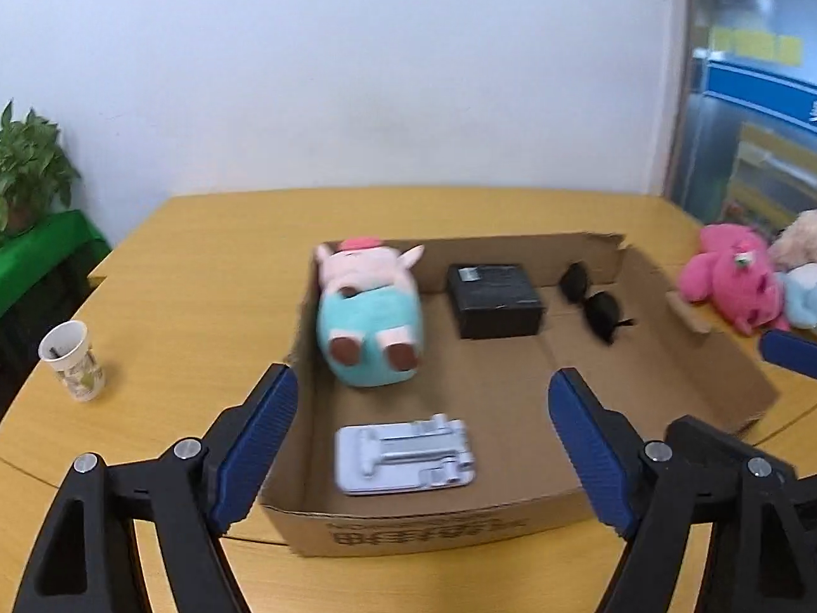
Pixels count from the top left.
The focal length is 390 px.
Input: gripper aperture needed for the black box at [495, 302]? Measure in meters. Return JSON.
Output: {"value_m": 0.105}
Input: Depth reading at the black box at [495, 302]? Measure in meters. Return JSON.
Output: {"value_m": 0.429}
Input: Out of the cardboard box at [667, 367] and the soft pink pig plush at [731, 271], which one is the farther away? Return JSON.
Output: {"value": "soft pink pig plush"}
